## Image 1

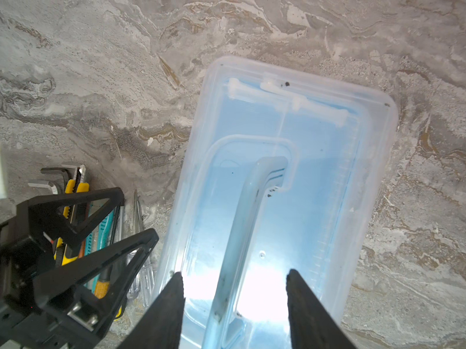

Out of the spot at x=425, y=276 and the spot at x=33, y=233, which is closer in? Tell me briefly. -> Looks like the spot at x=33, y=233.
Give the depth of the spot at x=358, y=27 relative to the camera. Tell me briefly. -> It's roughly 0.247 m from the lens.
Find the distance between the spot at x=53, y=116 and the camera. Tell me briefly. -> Close to 0.296 m.
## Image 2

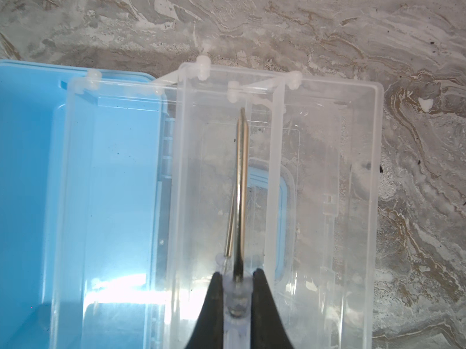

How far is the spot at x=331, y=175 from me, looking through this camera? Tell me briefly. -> About 0.252 m.
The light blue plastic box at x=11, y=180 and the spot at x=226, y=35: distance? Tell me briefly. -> Around 0.273 m.
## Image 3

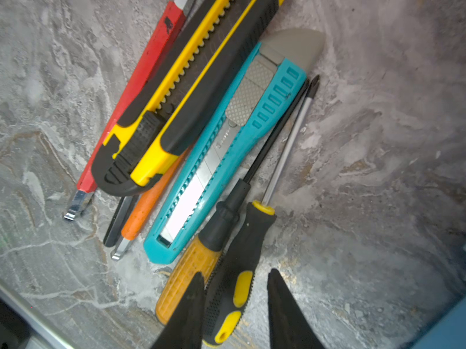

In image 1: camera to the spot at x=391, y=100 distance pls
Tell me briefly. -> 0.245 m from the camera.
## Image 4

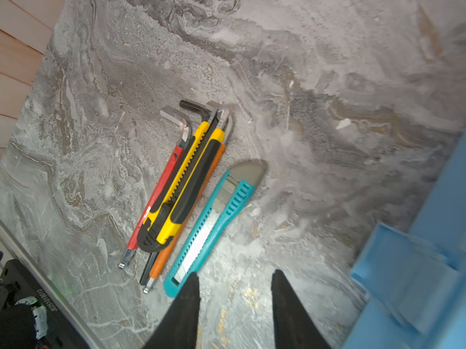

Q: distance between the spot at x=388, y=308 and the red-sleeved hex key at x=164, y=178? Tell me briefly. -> Around 0.213 m, point to point.
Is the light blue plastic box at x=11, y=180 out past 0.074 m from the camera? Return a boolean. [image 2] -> true
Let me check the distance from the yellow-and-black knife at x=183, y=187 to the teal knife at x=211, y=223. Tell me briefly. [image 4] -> My estimate is 0.045 m.
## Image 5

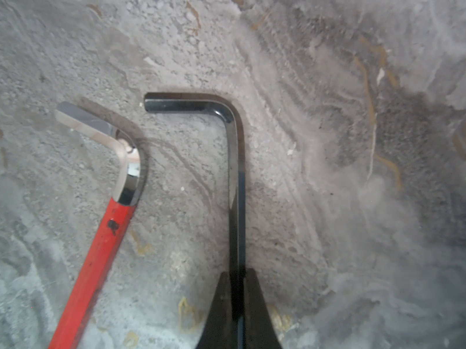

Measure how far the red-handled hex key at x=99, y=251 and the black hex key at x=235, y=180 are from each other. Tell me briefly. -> About 0.072 m.
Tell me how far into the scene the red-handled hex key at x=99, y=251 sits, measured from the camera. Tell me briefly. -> Around 0.093 m.
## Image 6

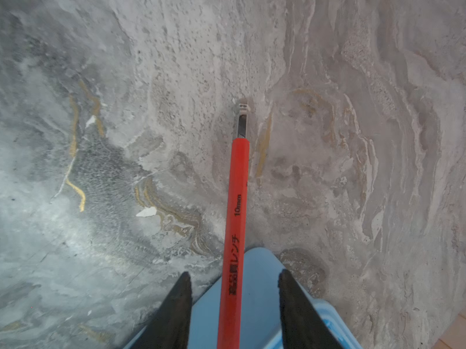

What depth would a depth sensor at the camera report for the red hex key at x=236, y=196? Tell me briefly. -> Somewhere near 0.112 m.
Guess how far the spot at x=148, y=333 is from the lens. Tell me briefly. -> The camera is 0.062 m from the spot at x=148, y=333.
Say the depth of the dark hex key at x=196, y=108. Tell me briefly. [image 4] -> Maybe 0.220 m.
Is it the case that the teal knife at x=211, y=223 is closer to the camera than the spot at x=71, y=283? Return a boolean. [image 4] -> true
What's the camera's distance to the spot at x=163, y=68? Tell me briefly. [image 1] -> Its depth is about 0.276 m.
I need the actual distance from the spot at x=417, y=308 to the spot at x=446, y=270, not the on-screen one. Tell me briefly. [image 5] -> About 0.022 m, straight-line.
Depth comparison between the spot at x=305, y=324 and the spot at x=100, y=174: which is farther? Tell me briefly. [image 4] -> It would be the spot at x=100, y=174.
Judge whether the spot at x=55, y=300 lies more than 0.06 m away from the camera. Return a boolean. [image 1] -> true
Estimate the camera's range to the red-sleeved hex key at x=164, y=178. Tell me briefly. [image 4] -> 0.224 m from the camera.
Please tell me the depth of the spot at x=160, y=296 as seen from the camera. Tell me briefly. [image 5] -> Close to 0.102 m.
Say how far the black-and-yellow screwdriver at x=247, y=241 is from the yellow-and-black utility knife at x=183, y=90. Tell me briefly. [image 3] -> Roughly 0.086 m in a straight line.
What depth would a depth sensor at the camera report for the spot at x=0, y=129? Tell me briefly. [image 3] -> 0.152 m.
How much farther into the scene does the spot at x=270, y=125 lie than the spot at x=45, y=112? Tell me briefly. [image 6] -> It's 0.049 m deeper.
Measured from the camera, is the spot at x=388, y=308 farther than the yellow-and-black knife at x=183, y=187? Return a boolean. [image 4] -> false
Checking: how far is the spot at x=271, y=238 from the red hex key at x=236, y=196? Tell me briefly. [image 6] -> approx 0.089 m
